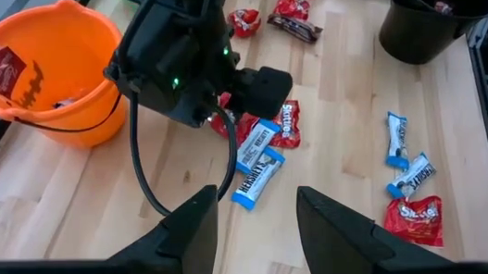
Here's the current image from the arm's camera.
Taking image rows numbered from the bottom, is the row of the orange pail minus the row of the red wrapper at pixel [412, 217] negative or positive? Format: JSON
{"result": "positive"}

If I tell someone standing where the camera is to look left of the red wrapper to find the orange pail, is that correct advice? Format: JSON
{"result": "yes"}

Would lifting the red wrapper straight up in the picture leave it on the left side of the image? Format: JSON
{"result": "no"}

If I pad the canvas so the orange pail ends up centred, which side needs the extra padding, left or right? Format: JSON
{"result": "left"}

